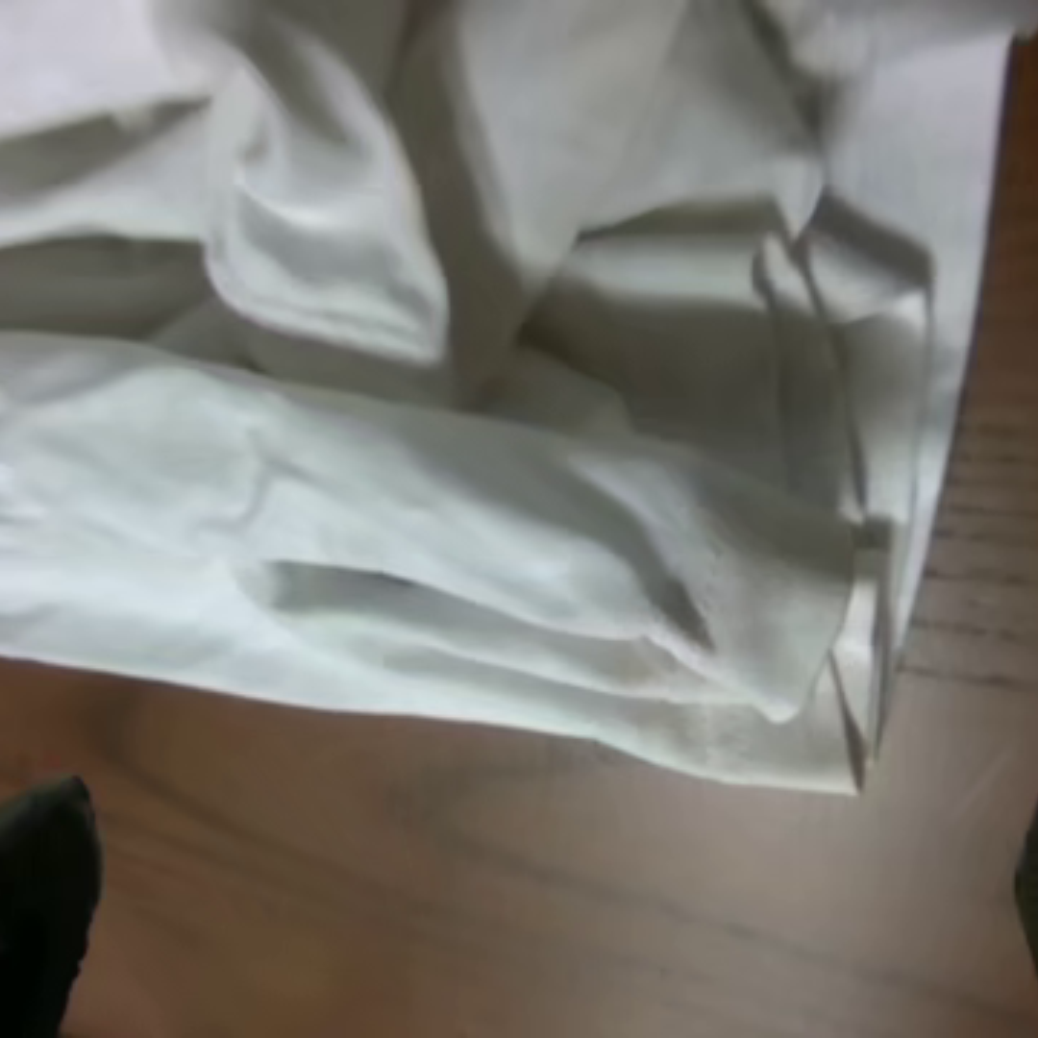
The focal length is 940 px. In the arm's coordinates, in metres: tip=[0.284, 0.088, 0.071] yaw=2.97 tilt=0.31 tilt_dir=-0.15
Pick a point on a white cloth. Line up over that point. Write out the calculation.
White cloth: pixel (315, 356)
Where the gripper would land: (704, 522)
Offset right in the image: about -0.055 m
Offset up in the image: about 0.034 m
Image right, in the arm's axes = (cos(yaw), sin(yaw)) = (cos(2.97), sin(2.97)) = (-0.985, 0.171)
Image up, in the arm's axes = (-sin(yaw), cos(yaw)) = (-0.171, -0.985)
Move = offset right * image right + offset up * image up = -0.055 * (-0.985, 0.171) + 0.034 * (-0.171, -0.985) = (0.048, -0.043) m
Goal = tip + move = (0.284, 0.088) + (0.048, -0.043) = (0.332, 0.045) m
Length of the move = sqrt(0.048^2 + (-0.043)^2) = 0.064 m
Already lined up (within 0.02 m)? 0.064 >= 0.02, so no
